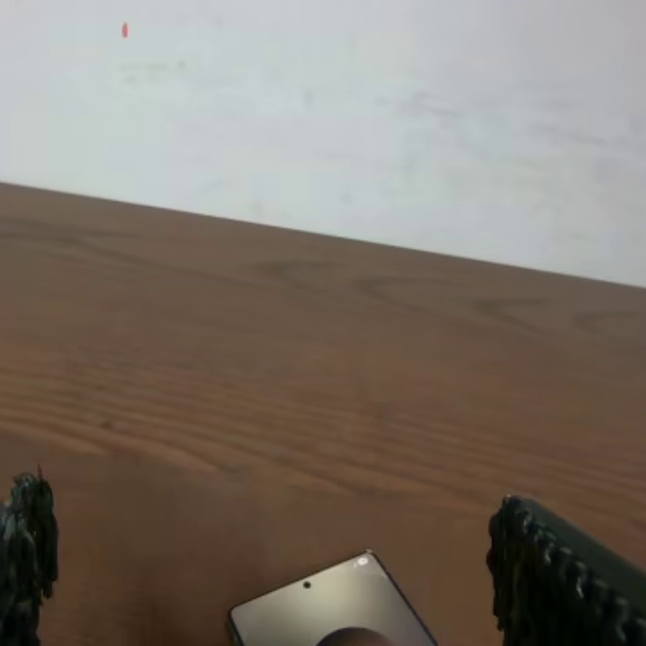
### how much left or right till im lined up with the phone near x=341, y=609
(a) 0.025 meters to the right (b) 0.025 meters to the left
(a)

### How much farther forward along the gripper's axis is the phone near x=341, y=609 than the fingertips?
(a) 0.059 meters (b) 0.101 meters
(b)

